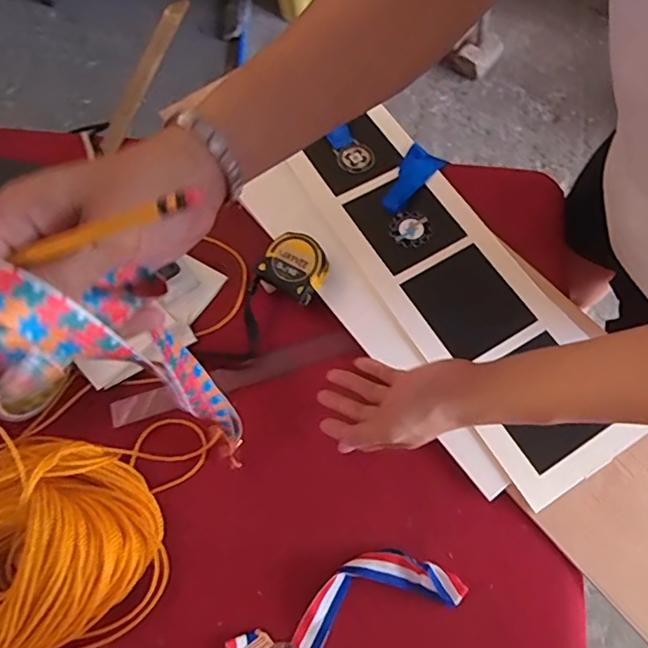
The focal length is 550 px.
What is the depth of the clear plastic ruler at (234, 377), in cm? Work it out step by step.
Opposite edges: (111, 415), (352, 339)
True span ≈ 26.4 cm
Span in pixels = sqrt((352 - 111)^2 + (415 - 339)^2) = 253 px
Distance = focal length * true span / span in pixels = 550 * 26.4 / 253 = 57.4 cm
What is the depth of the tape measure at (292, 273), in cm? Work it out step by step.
Opposite edges: (266, 249), (325, 280)
True span ≈ 7.2 cm
Span in pixels = sqrt((325 - 266)^2 + (280 - 249)^2) = 67 px
Distance = focal length * true span / span in pixels = 550 * 7.2 / 67 = 59.1 cm
